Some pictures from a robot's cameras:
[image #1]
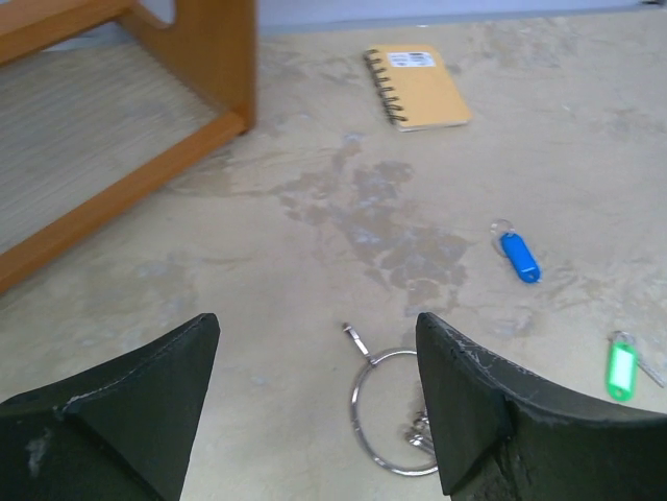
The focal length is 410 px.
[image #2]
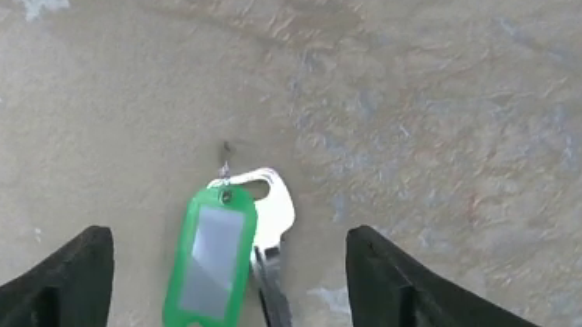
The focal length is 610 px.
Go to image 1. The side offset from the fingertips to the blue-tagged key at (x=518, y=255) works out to 16.4 centimeters right.
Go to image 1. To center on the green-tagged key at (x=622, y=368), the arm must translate right.
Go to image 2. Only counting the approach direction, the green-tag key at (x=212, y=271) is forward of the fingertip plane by 1.0 centimeters.
